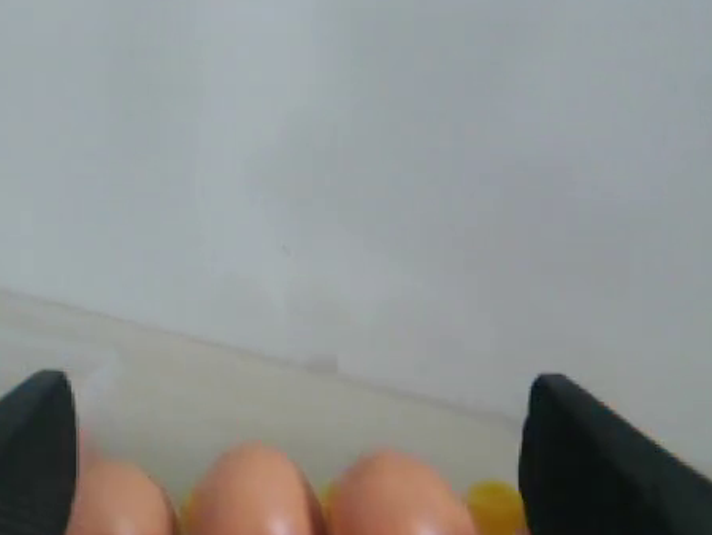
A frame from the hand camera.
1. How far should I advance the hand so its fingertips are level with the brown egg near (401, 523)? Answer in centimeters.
~7.1 centimeters.
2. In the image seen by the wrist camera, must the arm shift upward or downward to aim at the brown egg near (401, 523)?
Down.
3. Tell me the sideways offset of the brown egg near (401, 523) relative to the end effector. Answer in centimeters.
Right by 2.7 centimeters.
